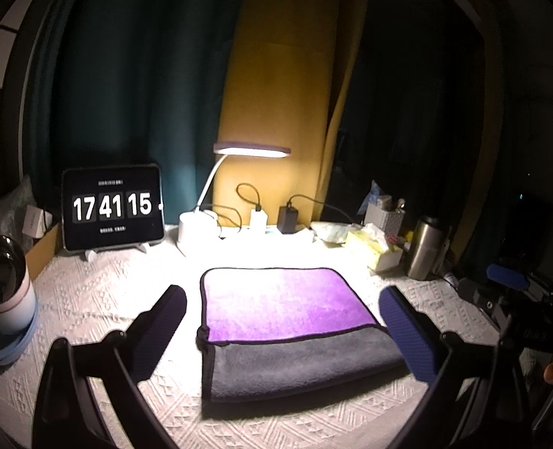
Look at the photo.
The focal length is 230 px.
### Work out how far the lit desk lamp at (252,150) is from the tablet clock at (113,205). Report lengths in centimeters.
33.6 centimeters

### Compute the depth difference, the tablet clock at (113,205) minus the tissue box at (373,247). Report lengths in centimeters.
-8.8 centimeters

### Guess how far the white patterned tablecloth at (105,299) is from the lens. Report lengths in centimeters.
29.6 centimeters

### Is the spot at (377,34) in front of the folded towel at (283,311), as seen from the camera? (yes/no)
No

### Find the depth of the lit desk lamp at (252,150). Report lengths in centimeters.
35.7 centimeters

